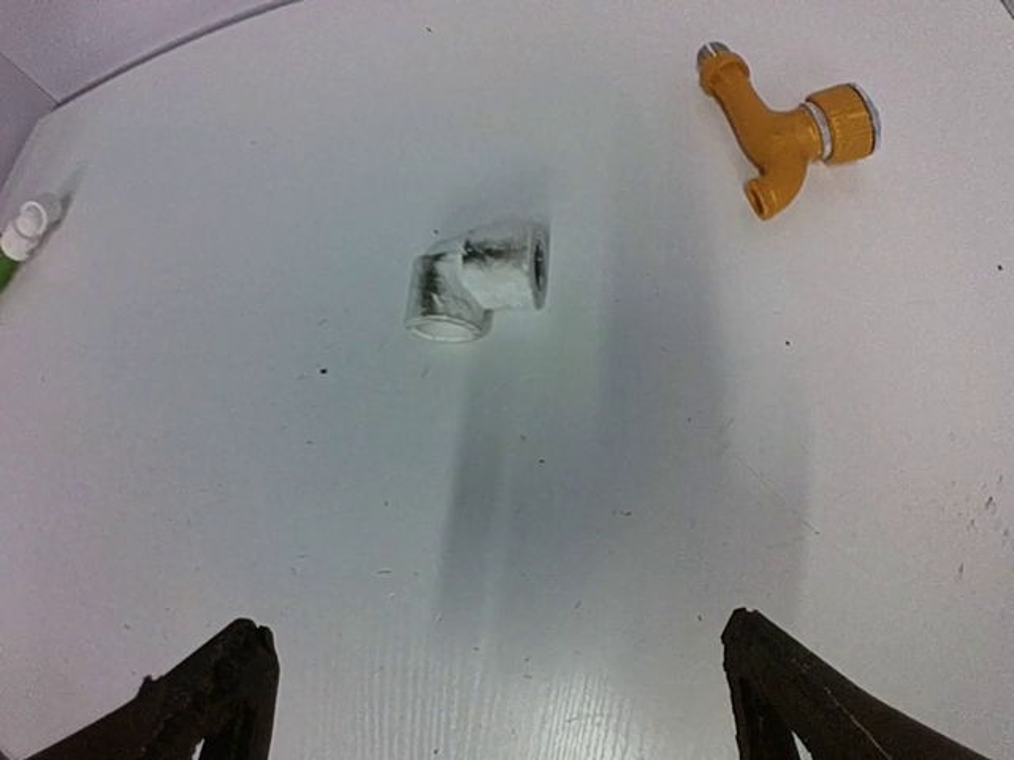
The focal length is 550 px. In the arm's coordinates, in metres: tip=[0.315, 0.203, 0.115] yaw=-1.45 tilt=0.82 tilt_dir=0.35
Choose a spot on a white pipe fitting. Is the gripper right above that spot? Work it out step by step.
White pipe fitting: at (480, 273)
Spot straight below the gripper: (573, 603)
Gap right in the image ≈ -0.029 m
Gap up in the image ≈ 0.129 m
Image right, in the arm's axes = (cos(yaw), sin(yaw)) = (cos(-1.45), sin(-1.45)) = (0.121, -0.993)
Image up, in the arm's axes = (-sin(yaw), cos(yaw)) = (0.993, 0.121)
Move = gap right × image right + gap up × image up = -0.029 × (0.121, -0.993) + 0.129 × (0.993, 0.121) = (0.125, 0.044) m
New position = tip + move = (0.315, 0.203) + (0.125, 0.044) = (0.440, 0.247) m
Distance to move = √(0.125² + 0.044²) = 0.133 m
Lined up (within 0.02 m)? 0.133 ≥ 0.02, so no
